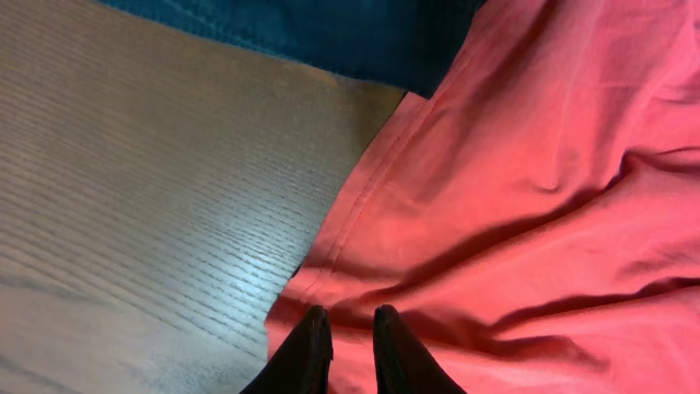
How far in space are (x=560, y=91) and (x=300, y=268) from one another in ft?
0.64

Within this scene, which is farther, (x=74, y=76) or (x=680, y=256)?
(x=680, y=256)

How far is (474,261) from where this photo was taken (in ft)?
0.74

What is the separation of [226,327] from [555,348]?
0.22 m

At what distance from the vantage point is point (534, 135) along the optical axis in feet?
0.71

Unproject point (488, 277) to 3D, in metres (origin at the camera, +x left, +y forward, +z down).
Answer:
(-0.087, 0.229, 0.052)

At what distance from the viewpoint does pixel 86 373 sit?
23.0 centimetres

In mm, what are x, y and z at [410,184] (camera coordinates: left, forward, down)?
(-36, 220, -8)

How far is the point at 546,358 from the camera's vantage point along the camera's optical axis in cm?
23.4

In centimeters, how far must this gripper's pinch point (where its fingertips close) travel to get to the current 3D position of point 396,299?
14.1

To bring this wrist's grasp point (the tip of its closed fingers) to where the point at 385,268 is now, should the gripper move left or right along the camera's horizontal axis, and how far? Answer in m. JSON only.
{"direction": "right", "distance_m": 0.022}

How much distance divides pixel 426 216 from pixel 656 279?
16.1 centimetres

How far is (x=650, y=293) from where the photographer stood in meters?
0.23

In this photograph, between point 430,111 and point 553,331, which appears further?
point 553,331

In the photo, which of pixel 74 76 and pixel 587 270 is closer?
pixel 74 76

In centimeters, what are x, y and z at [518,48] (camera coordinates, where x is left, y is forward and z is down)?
(-9.9, 21.0, -8.8)

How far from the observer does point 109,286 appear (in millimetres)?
223

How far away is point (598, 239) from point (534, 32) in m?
0.14

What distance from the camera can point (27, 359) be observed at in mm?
227

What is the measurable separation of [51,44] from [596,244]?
0.35 m

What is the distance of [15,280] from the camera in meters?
0.22

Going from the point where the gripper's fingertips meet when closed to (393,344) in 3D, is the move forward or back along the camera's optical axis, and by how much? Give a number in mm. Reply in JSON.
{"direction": "back", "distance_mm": 25}

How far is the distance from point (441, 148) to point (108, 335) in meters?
0.24

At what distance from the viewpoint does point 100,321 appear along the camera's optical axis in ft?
0.74

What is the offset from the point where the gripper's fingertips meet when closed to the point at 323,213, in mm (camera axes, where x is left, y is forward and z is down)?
(18, 127, -23)
